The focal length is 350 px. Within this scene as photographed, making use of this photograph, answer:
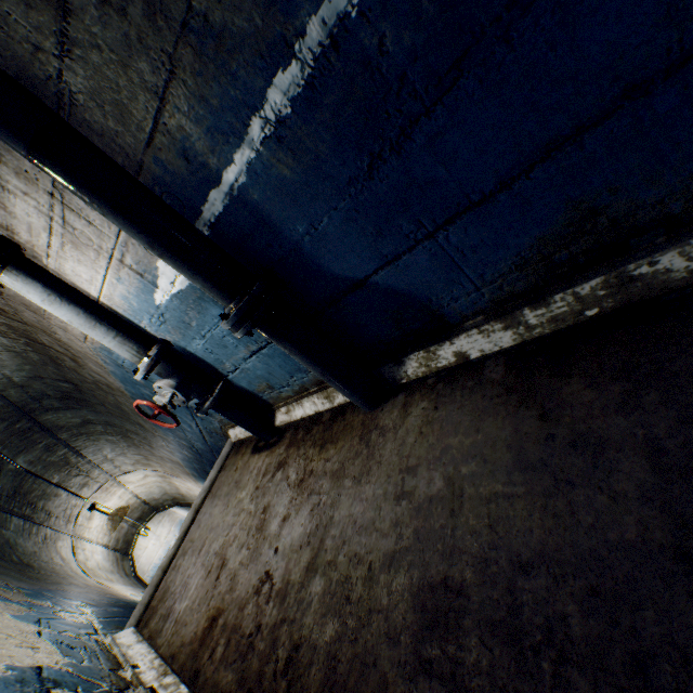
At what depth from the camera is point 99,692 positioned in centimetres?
154

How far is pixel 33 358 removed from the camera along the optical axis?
133 inches

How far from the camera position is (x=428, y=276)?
1.44 meters

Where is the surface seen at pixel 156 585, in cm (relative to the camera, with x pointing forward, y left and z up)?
(275, 151, -189)

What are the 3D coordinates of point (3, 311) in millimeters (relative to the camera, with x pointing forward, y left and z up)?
(2877, 2845, 292)

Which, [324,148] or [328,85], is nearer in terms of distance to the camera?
[328,85]

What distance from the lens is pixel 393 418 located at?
1820mm

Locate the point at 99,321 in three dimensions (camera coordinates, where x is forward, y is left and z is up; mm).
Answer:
(2326, 1661, 171)

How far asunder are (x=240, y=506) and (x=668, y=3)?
3.00 metres

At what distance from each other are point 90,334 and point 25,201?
33.7 inches

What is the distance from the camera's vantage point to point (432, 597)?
3.62 ft

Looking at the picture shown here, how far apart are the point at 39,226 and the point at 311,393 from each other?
1.86m

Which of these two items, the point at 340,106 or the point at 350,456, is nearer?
the point at 340,106

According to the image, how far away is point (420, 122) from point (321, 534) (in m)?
1.75

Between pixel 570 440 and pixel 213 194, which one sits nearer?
pixel 570 440

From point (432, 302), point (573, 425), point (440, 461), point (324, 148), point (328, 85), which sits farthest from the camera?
point (432, 302)

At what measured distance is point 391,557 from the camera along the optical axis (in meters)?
1.31

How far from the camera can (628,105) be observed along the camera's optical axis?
2.88ft

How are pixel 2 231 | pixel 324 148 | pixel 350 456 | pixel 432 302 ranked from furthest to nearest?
pixel 2 231 → pixel 350 456 → pixel 432 302 → pixel 324 148

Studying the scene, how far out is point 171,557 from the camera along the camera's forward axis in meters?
2.87

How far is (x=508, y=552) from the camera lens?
1019 millimetres

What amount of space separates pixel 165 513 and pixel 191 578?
938 cm

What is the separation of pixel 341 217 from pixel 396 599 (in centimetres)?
140
